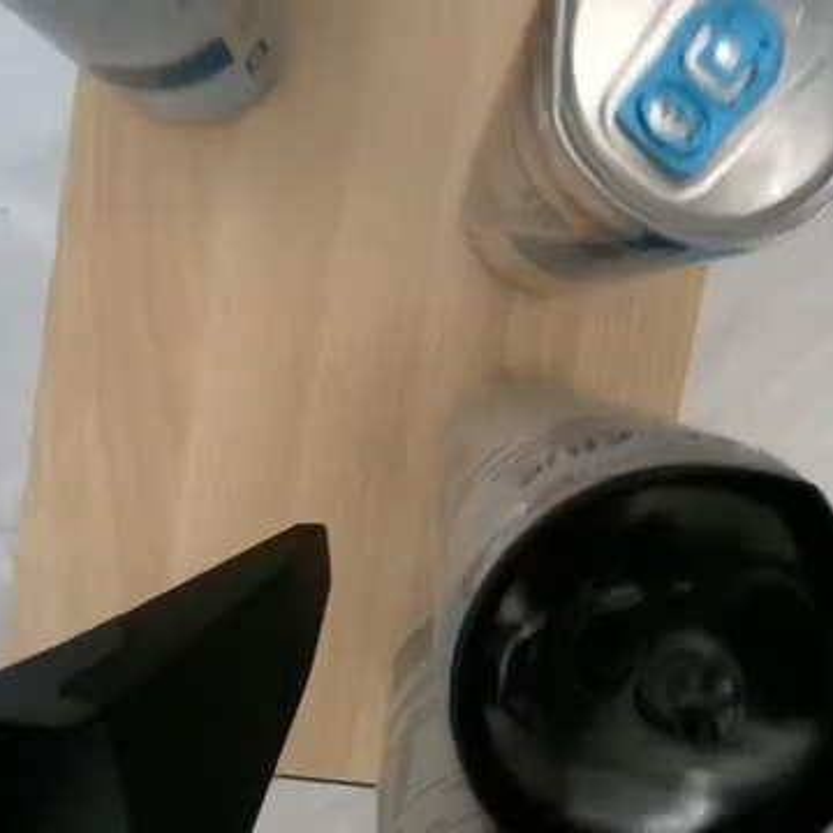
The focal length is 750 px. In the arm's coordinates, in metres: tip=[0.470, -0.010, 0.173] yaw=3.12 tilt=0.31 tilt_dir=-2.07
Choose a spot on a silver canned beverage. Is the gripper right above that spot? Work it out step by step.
Silver canned beverage: at (651, 649)
Spot straight below the gripper: (575, 554)
Error right in the picture ≈ 0.004 m
Error up in the picture ≈ -0.006 m
Picture right, in the arm's axes = (cos(yaw), sin(yaw)) = (cos(3.12), sin(3.12)) = (-1.000, 0.022)
Picture up, in the arm's axes = (-sin(yaw), cos(yaw)) = (-0.022, -1.000)
Move = error right × picture right + error up × picture up = 0.004 × (-1.000, 0.022) + (-0.006) × (-0.022, -1.000) = (-0.004, 0.006) m
Goal = tip + move = (0.470, -0.010) + (-0.004, 0.006) = (0.466, -0.004) m
Length of the move = √((-0.004)² + 0.006²) = 0.007 m
Lined up (within 0.02 m)? 0.007 < 0.02, so yes
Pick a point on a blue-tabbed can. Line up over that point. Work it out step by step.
Blue-tabbed can: at (709, 116)
Spot straight below the gripper: (575, 554)
Error right in the picture ≈ 0.018 m
Error up in the picture ≈ 0.061 m
Picture right, in the arm's axes = (cos(yaw), sin(yaw)) = (cos(3.12), sin(3.12)) = (-1.000, 0.022)
Picture up, in the arm's axes = (-sin(yaw), cos(yaw)) = (-0.022, -1.000)
Move = error right × picture right + error up × picture up = 0.018 × (-1.000, 0.022) + 0.061 × (-0.022, -1.000) = (-0.019, -0.061) m
Goal = tip + move = (0.470, -0.010) + (-0.019, -0.061) = (0.451, -0.071) m
Length of the move = √((-0.019)² + (-0.061)²) = 0.064 m
Already lined up (within 0.02 m)? 0.064 ≥ 0.02, so no
